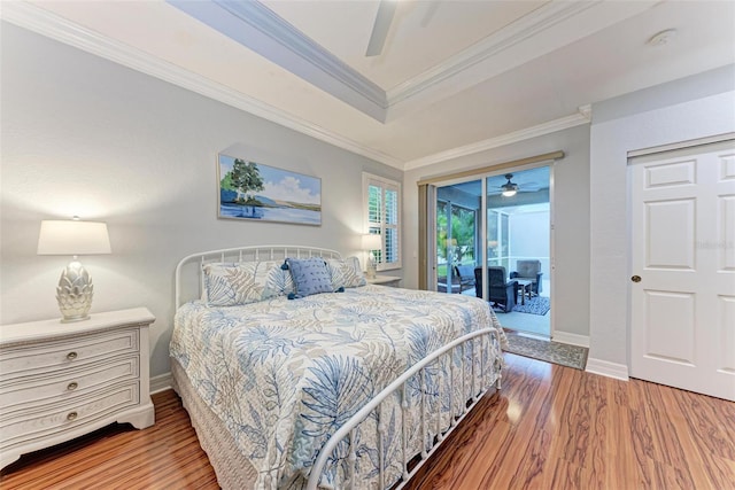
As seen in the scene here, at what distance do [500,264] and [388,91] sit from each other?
2974 mm

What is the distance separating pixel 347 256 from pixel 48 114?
295 centimetres

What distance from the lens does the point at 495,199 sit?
4160mm

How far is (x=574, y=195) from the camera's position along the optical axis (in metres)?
3.27

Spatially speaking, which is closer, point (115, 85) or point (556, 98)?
point (115, 85)

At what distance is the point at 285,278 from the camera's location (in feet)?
8.50

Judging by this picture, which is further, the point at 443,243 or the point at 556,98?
the point at 443,243

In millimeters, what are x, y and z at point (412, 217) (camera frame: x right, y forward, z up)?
(796, 4836, 483)

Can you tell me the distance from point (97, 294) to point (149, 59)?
6.11 ft

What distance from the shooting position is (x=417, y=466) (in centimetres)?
136

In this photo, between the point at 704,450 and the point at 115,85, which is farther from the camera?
the point at 115,85

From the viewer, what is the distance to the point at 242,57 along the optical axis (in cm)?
221

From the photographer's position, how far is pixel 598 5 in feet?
6.03

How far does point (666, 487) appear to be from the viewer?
4.53 feet

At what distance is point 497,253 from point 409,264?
144 cm

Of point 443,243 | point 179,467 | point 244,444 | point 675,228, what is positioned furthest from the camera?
point 443,243

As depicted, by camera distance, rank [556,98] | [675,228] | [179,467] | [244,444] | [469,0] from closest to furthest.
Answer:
[244,444] → [179,467] → [469,0] → [675,228] → [556,98]

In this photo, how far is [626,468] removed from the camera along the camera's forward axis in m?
1.50

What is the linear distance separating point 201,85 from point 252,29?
78 cm

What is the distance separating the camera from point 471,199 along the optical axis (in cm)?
452

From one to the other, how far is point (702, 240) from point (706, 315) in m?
0.61

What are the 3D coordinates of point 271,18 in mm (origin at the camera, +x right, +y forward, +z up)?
(-725, 2086, 1711)

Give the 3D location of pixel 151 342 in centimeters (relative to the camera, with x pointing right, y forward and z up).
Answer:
(-178, 227, -80)
